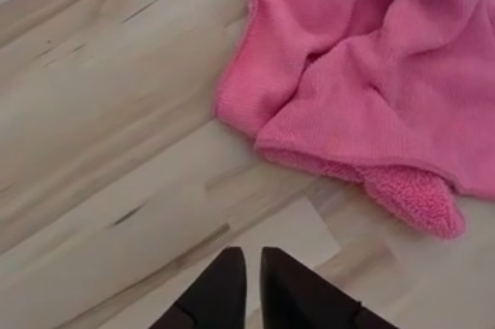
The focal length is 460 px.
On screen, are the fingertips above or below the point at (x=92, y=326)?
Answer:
above
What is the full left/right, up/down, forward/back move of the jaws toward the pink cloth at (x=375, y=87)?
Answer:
right: 8.7 centimeters, up: 2.2 centimeters and forward: 18.1 centimeters
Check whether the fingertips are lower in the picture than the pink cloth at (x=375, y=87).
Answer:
yes
